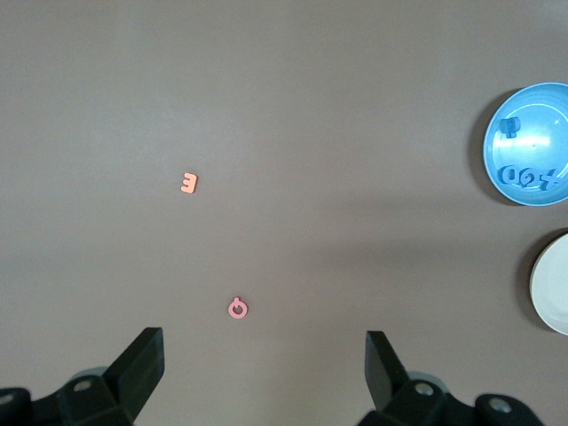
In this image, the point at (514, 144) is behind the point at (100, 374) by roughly 46.2 centimeters.
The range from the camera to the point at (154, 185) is 58.7 centimeters.
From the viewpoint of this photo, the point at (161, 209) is 59.3 centimeters away.
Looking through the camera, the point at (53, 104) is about 56.6 centimeters away.
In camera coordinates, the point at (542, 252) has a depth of 59.3 centimeters.
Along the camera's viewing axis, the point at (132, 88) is 56.4 centimeters out.
